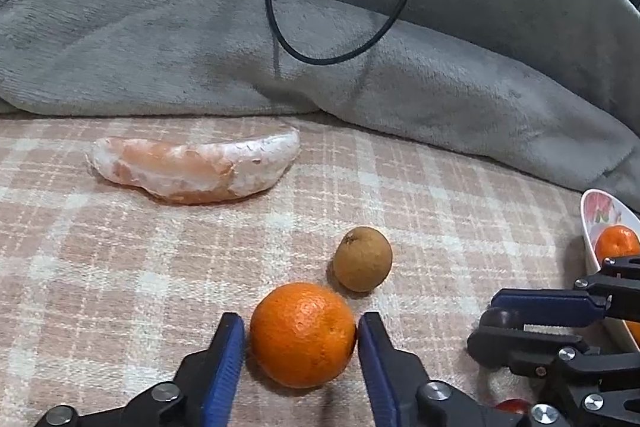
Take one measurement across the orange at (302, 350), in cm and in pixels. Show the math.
Physical size ≈ 3.5 cm
Opposite edges: (302, 282), (302, 388)
Apparent size = 388 − 282 = 106 px
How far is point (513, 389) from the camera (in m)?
0.142
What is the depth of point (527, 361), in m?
0.118
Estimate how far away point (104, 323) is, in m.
0.117
